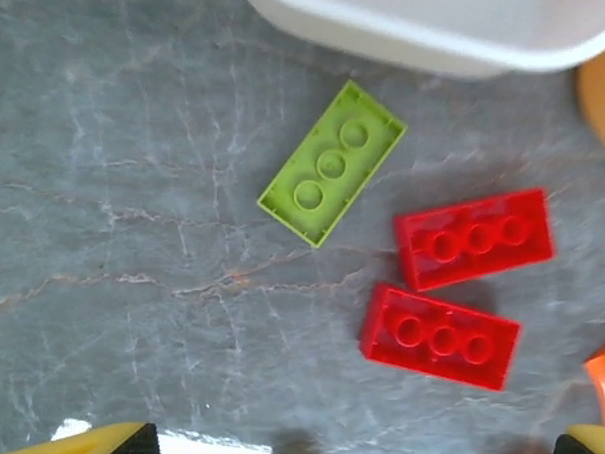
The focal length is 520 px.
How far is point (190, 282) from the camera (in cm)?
22.3
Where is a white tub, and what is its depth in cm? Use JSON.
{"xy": [472, 5], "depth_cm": 23.2}
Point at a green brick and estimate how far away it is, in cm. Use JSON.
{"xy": [349, 143], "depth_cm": 22.0}
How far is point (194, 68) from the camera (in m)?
0.217
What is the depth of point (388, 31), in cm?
16.4
